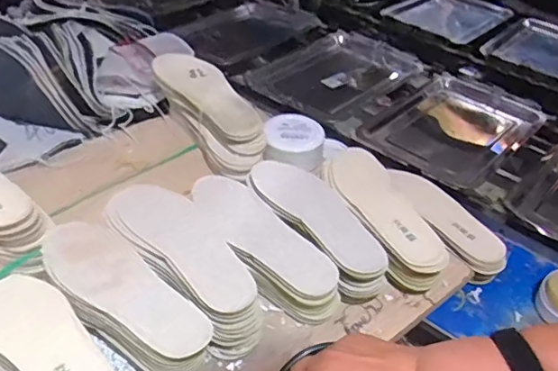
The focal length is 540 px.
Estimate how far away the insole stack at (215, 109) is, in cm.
87.1
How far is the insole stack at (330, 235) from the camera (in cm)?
75.9
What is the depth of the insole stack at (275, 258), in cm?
71.1
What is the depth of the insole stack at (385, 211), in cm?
78.7
